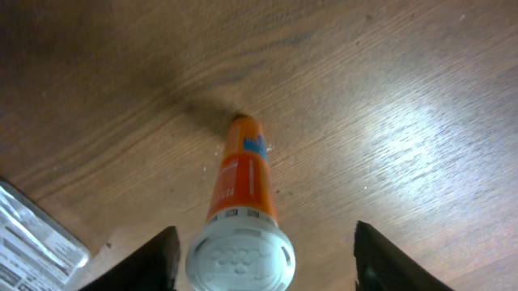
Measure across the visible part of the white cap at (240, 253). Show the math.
Physical size ≈ 3.3 cm
Edge pixels: (188, 253), (294, 253)
Size in the image = 294 - 188 = 106 px
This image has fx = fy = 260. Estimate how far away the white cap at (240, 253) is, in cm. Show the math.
Distance from the camera = focal length × physical size / size in the image = 260 × 3.3 / 106 = 8.1 cm
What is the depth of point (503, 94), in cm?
20.4
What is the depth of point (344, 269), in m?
0.261
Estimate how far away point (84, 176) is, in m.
0.218
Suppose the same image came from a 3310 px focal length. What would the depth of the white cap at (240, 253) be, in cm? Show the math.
Distance from the camera = focal length × physical size / size in the image = 3310 × 3.3 / 106 = 103.0 cm
